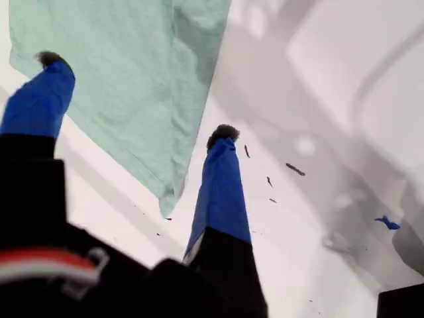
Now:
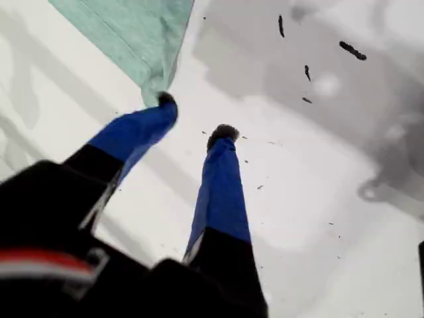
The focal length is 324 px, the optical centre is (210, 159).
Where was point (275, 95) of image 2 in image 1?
[251, 196]
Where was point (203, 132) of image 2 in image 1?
hidden
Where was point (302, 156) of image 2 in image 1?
[277, 242]
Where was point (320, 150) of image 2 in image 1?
[289, 237]
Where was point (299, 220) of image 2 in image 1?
[285, 298]
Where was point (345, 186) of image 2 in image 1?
[313, 266]
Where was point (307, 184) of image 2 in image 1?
[285, 265]
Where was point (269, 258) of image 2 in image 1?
out of view
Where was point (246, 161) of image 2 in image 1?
hidden
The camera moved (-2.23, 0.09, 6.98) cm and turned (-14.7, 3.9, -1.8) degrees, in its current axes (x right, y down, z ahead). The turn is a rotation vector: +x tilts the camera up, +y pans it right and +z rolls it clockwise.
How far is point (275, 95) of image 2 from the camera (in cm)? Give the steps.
Match in image 1: (251, 196)
Lens distortion: small
Without the rotation = (251, 196) rotated by (14.7, -3.9, 1.8) degrees = (229, 113)
Disparity in x = 229 − 275 = -46 px
Pixels from centre = 229 − 210 = 19 px
Depth = (focal length × move right − pixels from centre × move ahead) / disparity = (324 × (-2.23) − 19 × 6.98) / (-46) = (-722.52 − 132.62) / (-46) = -855.14 / (-46) = 18.6 cm
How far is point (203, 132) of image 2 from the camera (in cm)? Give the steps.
Match in image 1: hidden, so can't triangulate
Depth by eye ≈ 23.2 cm
